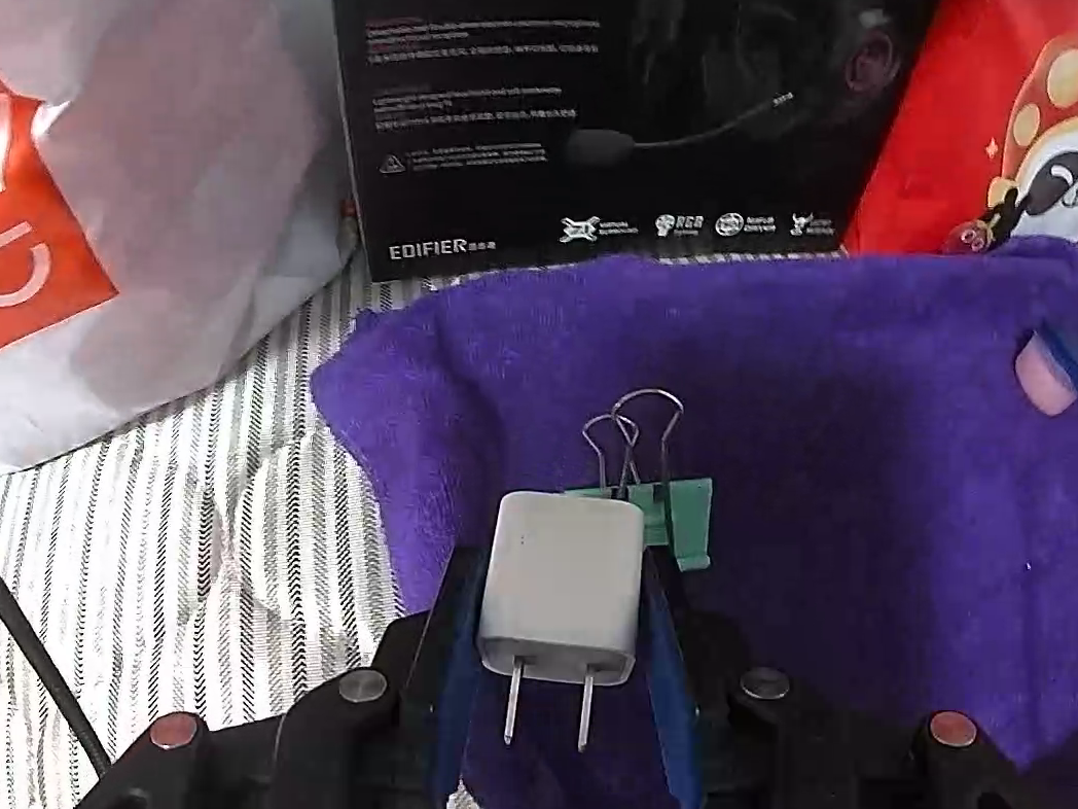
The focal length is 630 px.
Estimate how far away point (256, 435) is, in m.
0.194
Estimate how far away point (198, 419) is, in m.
0.195
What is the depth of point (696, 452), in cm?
19.5
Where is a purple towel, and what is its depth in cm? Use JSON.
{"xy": [921, 541], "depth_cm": 18.1}
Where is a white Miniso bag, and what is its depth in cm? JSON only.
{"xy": [35, 188], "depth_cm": 8.7}
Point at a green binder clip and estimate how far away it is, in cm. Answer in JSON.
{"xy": [675, 508], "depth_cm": 16.6}
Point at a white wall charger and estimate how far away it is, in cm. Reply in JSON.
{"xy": [567, 560], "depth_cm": 10.3}
